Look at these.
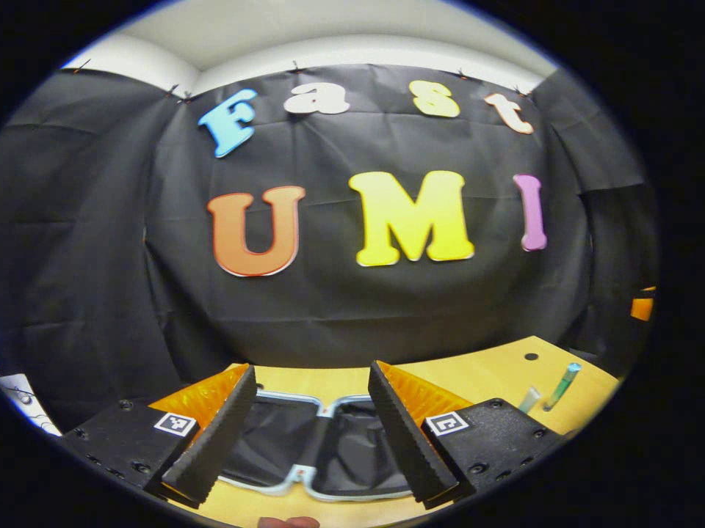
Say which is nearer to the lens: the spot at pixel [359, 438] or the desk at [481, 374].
The spot at pixel [359, 438].
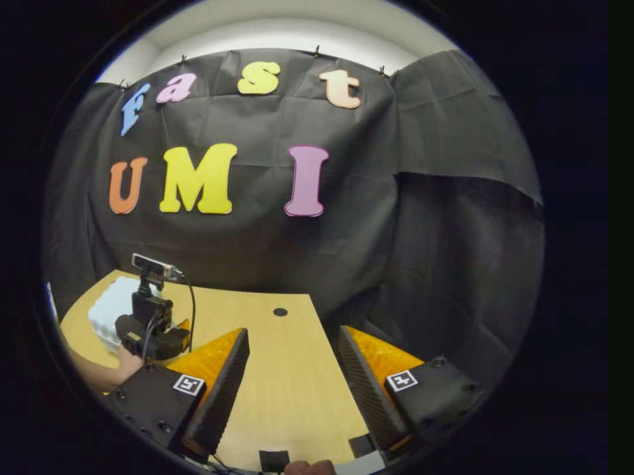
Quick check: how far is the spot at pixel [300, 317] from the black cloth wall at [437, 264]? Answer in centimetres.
63.2 cm.
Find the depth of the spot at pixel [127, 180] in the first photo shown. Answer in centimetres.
46.9 cm.
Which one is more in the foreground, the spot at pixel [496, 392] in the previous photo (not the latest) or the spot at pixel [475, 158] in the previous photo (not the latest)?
The spot at pixel [496, 392] in the previous photo (not the latest).
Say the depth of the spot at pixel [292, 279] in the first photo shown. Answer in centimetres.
63.4 cm.
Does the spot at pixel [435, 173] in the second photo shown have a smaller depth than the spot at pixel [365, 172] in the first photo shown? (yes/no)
No.
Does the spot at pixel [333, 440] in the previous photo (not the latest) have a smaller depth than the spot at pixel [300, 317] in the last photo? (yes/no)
Yes.
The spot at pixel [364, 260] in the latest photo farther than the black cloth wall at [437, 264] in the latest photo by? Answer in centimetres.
18.8 cm.
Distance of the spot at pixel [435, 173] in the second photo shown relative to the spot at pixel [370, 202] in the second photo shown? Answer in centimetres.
35.6 cm.
